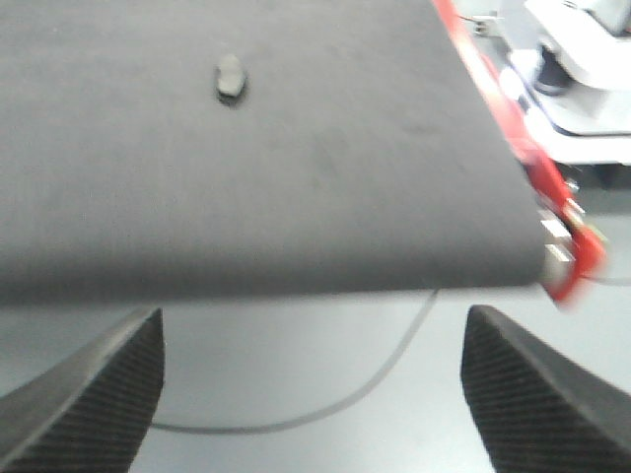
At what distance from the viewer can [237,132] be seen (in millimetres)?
583

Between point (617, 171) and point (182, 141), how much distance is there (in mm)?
1672

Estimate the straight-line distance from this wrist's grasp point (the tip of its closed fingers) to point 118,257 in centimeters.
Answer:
37.6

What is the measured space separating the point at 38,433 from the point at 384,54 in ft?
2.40

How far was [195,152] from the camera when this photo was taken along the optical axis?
555 mm

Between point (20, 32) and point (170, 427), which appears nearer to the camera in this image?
point (20, 32)

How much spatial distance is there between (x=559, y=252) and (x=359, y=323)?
0.84 m

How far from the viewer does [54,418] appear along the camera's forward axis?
0.07 m

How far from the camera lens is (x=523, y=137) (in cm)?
57.5

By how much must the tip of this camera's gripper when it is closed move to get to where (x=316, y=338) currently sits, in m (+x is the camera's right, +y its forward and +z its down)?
(0.004, 1.123, 0.271)

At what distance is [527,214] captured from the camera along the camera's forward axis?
0.49m

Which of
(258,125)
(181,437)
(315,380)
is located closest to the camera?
(258,125)

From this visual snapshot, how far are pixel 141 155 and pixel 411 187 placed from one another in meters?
0.30

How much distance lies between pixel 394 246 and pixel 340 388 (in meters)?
0.78

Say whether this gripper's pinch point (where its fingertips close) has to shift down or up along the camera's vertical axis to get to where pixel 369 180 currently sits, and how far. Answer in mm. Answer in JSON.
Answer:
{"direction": "up", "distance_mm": 73}

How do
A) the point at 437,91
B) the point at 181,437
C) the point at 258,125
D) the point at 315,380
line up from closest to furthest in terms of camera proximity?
the point at 258,125
the point at 437,91
the point at 181,437
the point at 315,380

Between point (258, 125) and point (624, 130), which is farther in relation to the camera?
point (624, 130)

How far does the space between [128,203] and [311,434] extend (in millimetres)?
782

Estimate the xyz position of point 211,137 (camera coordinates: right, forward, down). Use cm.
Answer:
(-12.2, 57.4, -9.8)

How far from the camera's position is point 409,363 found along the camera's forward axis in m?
1.20

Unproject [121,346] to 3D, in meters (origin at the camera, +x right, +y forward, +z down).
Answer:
(-0.038, 0.097, 0.025)

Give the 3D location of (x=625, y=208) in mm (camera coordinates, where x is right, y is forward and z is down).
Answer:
(1008, 1596, -41)

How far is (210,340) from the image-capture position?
1.12 metres

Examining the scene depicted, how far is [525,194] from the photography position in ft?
1.66

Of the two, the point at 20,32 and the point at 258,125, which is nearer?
the point at 258,125

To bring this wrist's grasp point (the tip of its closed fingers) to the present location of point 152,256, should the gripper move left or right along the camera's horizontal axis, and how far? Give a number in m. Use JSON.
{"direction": "left", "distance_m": 0.150}

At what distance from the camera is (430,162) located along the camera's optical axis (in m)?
0.55
